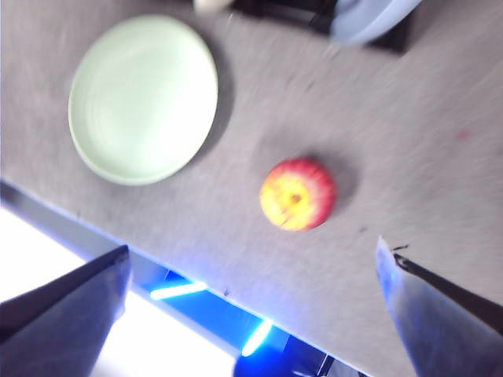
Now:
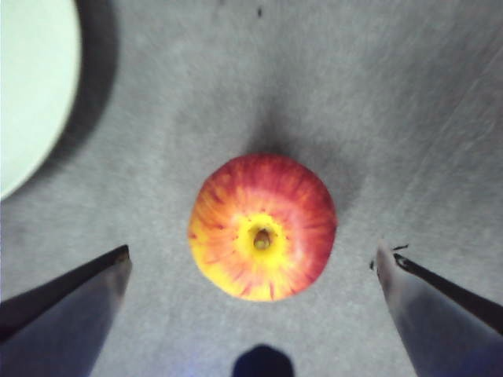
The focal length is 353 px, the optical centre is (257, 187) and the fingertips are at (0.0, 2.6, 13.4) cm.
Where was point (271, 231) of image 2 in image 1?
[300, 194]
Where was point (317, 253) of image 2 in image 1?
[322, 206]
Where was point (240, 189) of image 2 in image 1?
[286, 172]
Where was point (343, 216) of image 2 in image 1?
[348, 200]
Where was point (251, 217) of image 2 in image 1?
[290, 185]
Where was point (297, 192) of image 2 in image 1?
[314, 175]
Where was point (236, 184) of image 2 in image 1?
[284, 169]
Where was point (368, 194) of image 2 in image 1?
[364, 189]
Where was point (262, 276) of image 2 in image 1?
[292, 216]
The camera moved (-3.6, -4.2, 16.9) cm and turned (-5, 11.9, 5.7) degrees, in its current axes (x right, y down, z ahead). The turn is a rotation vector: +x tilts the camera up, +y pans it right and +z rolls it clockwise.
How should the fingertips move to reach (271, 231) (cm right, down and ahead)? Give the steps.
Same point in image 1: (300, 194)
Lens distortion: small
Corrected for the turn = (300, 194) rotated by (5, -11.9, -5.7) degrees = (225, 162)
Parallax in y = 162 - 231 = -69 px
Pixels from centre = 162 - 187 = -25 px
Depth = (focal length · move down - pixels from centre · move ahead) / parallax = (353 · (-4.2) - (-25) · 16.9) / (-69) = (-1482.6 - (-422.5)) / (-69) = -1060.1 / (-69) = 15.4 cm
Right of the camera = (x - centre x) · depth / focal length = (271 - 257) · 15.4 / 353 = 0.6 cm
Down from the camera = (y - centre y) · depth / focal length = (231 - 187) · 15.4 / 353 = 1.9 cm
Offset = (right, down, depth) - fingertips = (0.6, 1.9, 15.4) - (0.0, 2.6, 13.4) = (0.6, -0.7, 2.0) cm
Would the fingertips close on that exact spot? no
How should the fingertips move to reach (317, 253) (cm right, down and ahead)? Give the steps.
Same point in image 1: (322, 206)
Lens distortion: small
Corrected for the turn = (322, 206) rotated by (5, -11.9, -5.7) degrees = (248, 172)
Parallax in y = 172 - 253 = -81 px
Pixels from centre = 172 - 187 = -15 px
Depth = (focal length · move down - pixels from centre · move ahead) / parallax = (353 · (-4.2) - (-15) · 16.9) / (-81) = (-1482.6 - (-253.5)) / (-81) = -1229.1 / (-81) = 15.2 cm
Right of the camera = (x - centre x) · depth / focal length = (317 - 257) · 15.2 / 353 = 2.6 cm
Down from the camera = (y - centre y) · depth / focal length = (253 - 187) · 15.2 / 353 = 2.8 cm
Offset = (right, down, depth) - fingertips = (2.6, 2.8, 15.2) - (0.0, 2.6, 13.4) = (2.6, 0.2, 1.8) cm
Would the fingertips close on that exact spot? no
